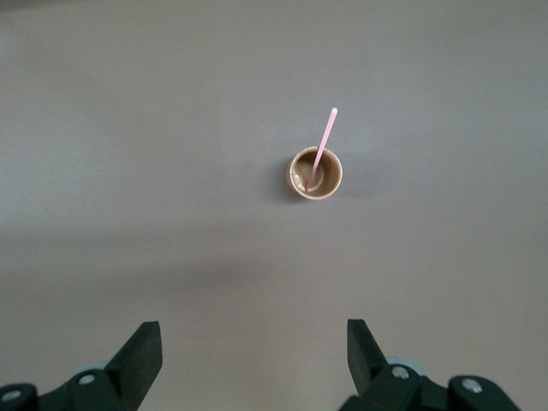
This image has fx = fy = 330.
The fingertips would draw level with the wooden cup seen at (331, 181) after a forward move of 16.6 inches.
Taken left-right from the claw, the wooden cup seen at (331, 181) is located 4.4 inches to the right.
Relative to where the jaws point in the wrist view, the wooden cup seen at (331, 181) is 2.1 inches up.
